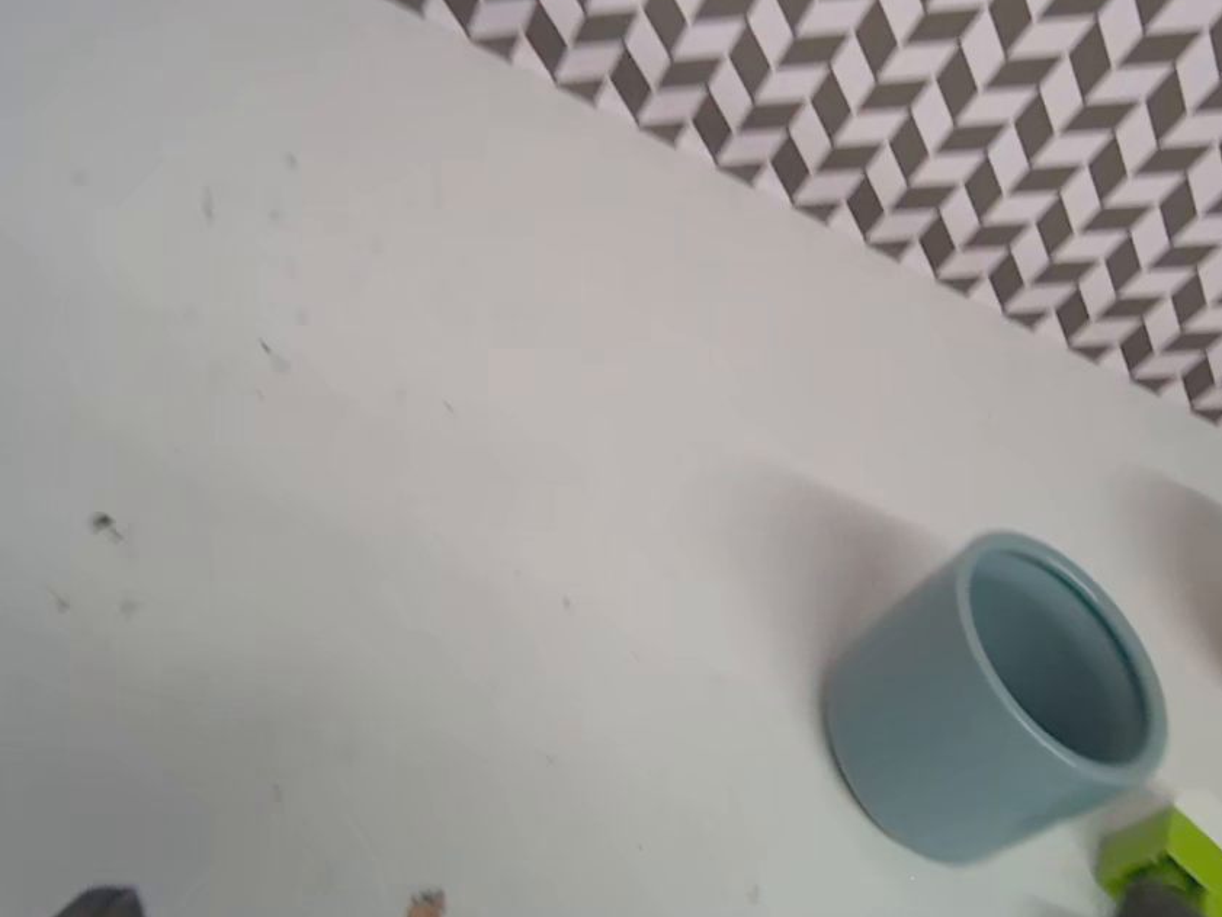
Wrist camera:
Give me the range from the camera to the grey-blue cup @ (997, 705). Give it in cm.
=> The depth is 26.6 centimetres.
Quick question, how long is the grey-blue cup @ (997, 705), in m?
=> 0.100 metres.
